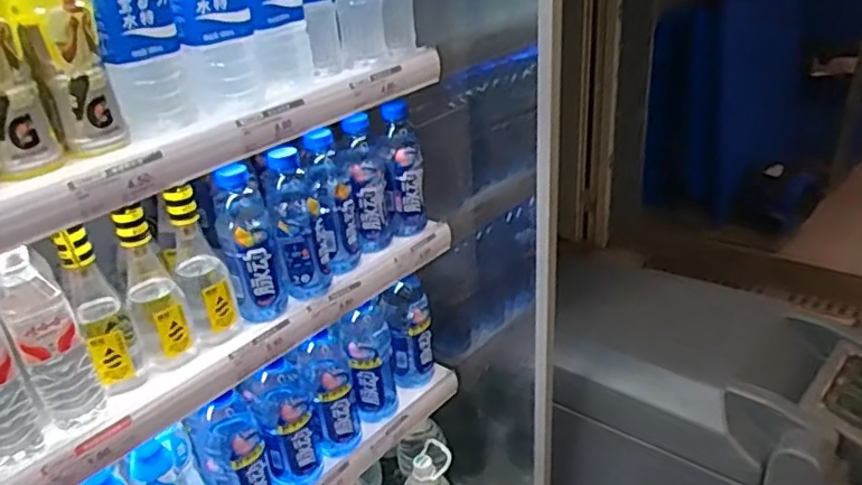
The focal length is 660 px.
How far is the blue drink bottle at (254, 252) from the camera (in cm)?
87.1
